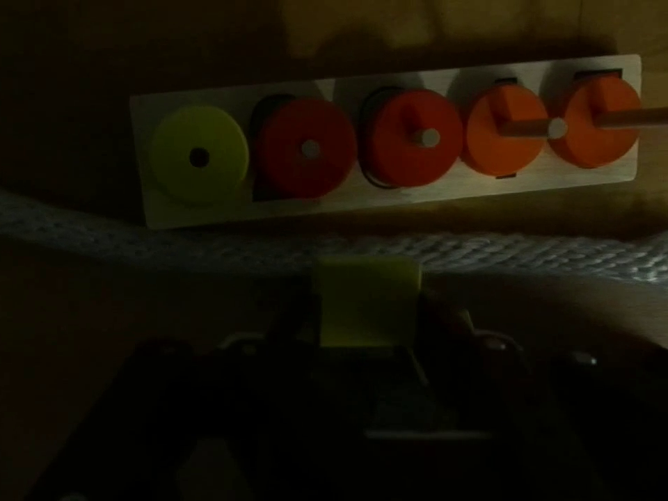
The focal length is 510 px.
- How far should the jaws open to grab the block near column 369, row 303 (inches)? Leave out the unit.
= 1.2
- At what distance from the camera does the peg board near column 163, row 212 appear (inches)? Leave out the unit.
= 8.2
